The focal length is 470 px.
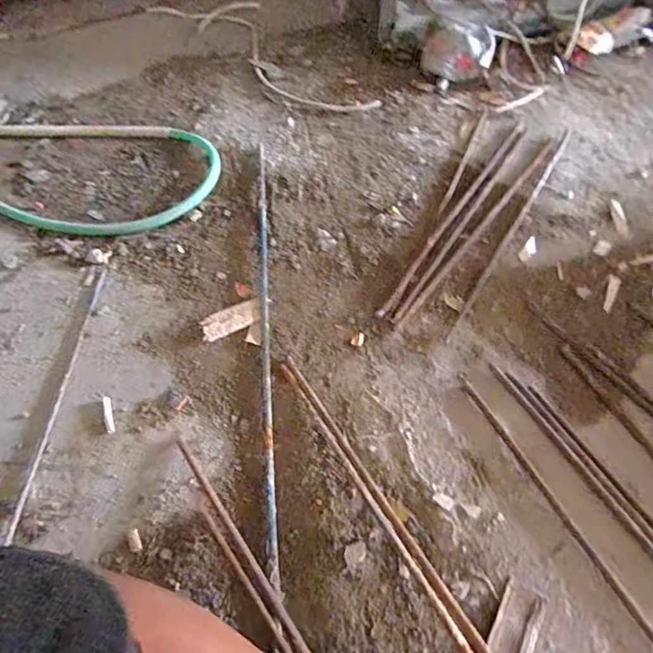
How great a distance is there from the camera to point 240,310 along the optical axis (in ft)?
2.331

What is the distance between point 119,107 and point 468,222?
0.774 m

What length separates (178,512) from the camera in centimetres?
55.6

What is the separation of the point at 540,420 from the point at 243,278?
0.475m

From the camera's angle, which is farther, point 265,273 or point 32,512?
point 265,273

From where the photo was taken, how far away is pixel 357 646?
483 millimetres

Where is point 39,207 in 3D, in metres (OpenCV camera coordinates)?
(-0.521, -0.215, 0.854)

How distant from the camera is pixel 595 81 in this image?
1.025m

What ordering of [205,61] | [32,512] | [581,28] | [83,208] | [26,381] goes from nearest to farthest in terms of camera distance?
[32,512] < [26,381] < [83,208] < [581,28] < [205,61]

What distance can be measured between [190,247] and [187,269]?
1.95 inches

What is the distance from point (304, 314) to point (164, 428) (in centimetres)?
25.2

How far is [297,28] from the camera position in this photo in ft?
3.878

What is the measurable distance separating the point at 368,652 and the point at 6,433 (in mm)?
518

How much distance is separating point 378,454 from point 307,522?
118 mm

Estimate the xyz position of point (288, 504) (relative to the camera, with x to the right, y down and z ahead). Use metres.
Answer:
(-0.045, 0.213, 0.562)

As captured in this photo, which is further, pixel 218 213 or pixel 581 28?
pixel 581 28

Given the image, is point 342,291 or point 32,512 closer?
point 32,512

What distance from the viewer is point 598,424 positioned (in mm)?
610

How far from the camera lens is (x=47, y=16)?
1191mm

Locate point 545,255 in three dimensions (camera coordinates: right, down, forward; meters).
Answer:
(0.354, -0.114, 0.760)

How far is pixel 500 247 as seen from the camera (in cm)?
76.6

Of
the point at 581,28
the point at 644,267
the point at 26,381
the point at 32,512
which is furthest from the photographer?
the point at 581,28

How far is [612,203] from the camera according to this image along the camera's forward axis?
819 mm
